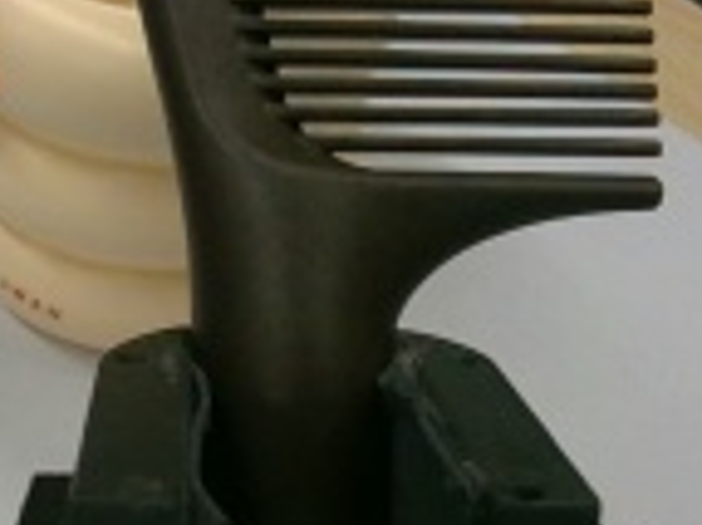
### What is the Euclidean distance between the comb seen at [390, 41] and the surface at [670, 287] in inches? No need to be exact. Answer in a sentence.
I'd say 9 inches.

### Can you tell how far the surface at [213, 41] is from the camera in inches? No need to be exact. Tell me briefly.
About 4 inches.

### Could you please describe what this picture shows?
The picture shows a close-up of a dark comb with its teeth pointing right, its handle between dark gripper jaws, against a pale surface with a cream-coloured, ridged object on the left.

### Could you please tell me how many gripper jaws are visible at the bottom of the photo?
There are two gripper jaws visible, one on each side.

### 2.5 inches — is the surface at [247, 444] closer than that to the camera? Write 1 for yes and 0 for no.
0

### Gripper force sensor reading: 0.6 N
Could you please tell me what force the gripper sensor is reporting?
0.6 N

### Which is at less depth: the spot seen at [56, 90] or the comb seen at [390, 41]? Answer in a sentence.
Pretty sure it's the comb.

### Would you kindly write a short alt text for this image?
A dark wide-toothed comb is held upright by its handle between dark gripper jaws, with a cream-coloured rounded object behind it.

